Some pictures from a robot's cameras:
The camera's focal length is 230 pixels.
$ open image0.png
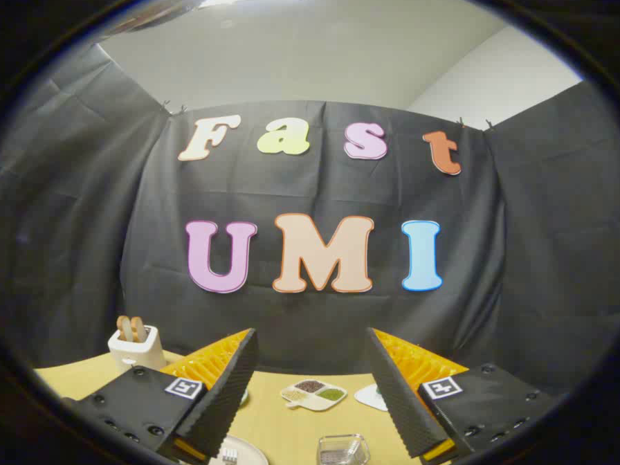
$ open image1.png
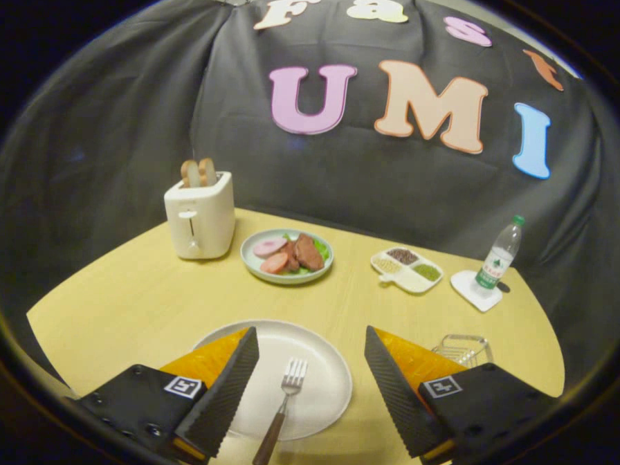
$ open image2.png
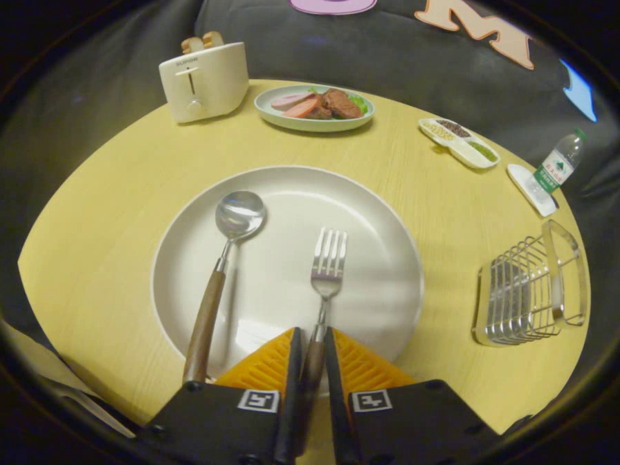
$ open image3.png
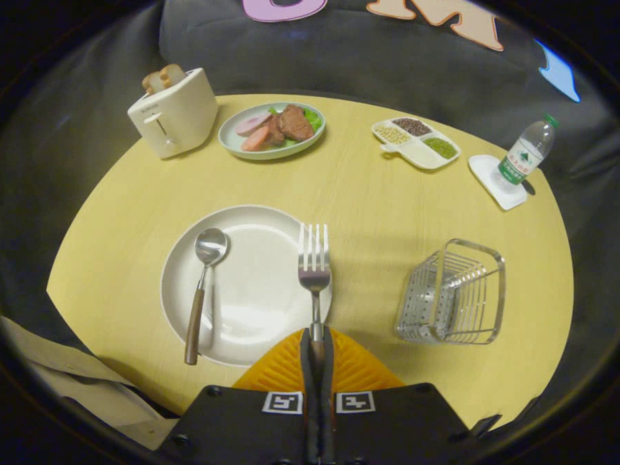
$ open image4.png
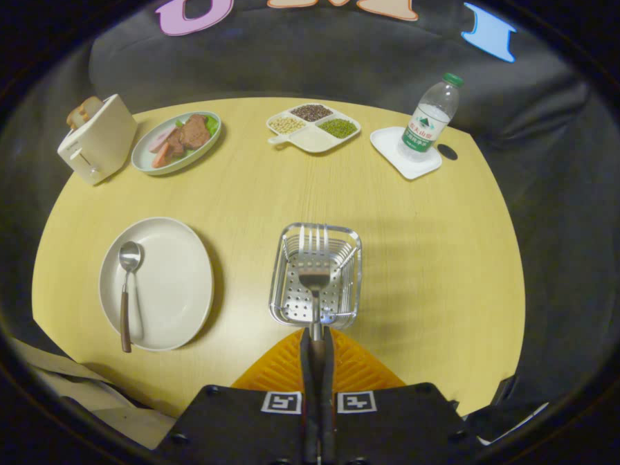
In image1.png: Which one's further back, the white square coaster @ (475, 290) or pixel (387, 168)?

pixel (387, 168)

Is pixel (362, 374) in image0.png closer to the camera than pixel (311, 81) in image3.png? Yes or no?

No.

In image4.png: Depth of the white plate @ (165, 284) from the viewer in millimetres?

270

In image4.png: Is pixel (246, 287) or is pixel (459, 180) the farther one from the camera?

pixel (459, 180)

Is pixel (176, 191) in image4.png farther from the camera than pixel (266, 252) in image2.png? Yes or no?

Yes.

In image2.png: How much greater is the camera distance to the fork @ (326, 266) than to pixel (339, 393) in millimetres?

114

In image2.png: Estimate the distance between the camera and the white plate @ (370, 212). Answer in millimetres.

205

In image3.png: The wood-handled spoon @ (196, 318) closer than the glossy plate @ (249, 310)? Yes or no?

Yes.

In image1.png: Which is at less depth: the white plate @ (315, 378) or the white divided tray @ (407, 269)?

white plate

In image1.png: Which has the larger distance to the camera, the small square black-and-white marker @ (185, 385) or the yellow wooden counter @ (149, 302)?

yellow wooden counter

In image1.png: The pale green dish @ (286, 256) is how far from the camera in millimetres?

469

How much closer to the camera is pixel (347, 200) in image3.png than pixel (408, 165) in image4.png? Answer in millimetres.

58

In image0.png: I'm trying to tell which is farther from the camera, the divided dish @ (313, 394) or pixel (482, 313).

pixel (482, 313)

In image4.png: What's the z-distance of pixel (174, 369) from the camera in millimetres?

224

